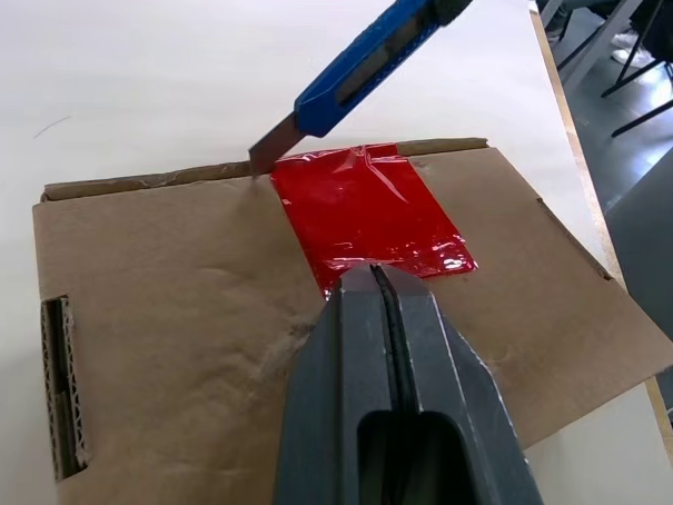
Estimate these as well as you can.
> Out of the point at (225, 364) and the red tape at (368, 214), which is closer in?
The point at (225, 364).
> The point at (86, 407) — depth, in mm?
82 millimeters.
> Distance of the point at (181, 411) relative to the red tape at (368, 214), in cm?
7.7 centimeters.
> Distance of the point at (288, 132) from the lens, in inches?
5.2 inches.
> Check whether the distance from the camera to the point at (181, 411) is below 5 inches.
Yes.
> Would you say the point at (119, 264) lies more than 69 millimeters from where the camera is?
Yes.
